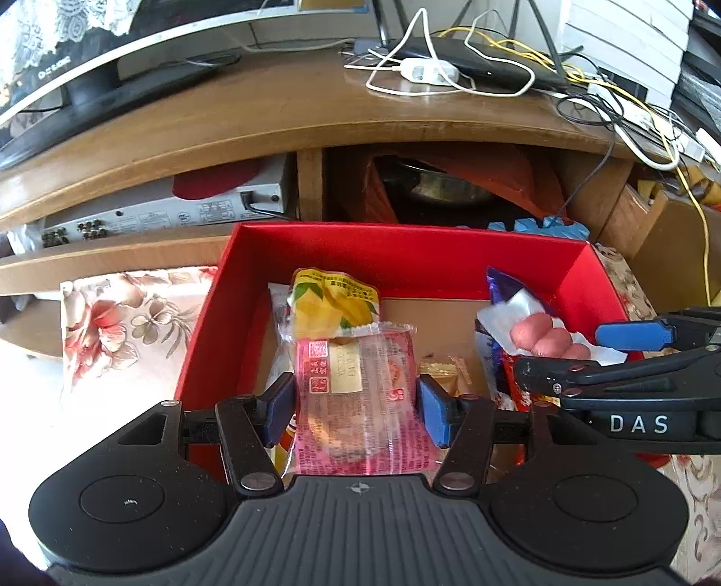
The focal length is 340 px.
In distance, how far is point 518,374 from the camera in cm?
15.7

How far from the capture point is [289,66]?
349 millimetres

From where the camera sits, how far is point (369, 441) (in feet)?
0.411

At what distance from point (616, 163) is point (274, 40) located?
1.967ft

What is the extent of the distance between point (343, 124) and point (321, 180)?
0.072 metres

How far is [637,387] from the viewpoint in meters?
0.086

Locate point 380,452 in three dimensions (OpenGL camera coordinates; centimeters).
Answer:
(0.8, -5.9, -12.3)

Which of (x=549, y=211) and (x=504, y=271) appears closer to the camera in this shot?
(x=504, y=271)

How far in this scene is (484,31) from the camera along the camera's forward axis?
43.2cm

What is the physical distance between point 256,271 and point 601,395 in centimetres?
23.3

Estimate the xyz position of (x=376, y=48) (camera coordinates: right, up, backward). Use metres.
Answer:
(0.022, 0.323, -0.337)

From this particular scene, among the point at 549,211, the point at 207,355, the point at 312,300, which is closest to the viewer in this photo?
the point at 207,355

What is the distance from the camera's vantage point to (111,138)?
234mm

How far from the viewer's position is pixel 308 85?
0.277 meters

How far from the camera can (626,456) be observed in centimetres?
5.5

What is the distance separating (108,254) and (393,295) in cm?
26.5

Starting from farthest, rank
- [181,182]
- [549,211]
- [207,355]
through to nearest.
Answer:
1. [549,211]
2. [181,182]
3. [207,355]

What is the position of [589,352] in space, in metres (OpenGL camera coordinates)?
(0.139, -0.030, -0.168)

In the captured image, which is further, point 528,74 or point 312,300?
point 528,74

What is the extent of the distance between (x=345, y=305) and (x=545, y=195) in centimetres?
38.3

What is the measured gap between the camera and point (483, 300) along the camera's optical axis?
274mm

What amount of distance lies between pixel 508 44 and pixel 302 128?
0.416 metres

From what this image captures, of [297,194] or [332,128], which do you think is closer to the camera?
[332,128]
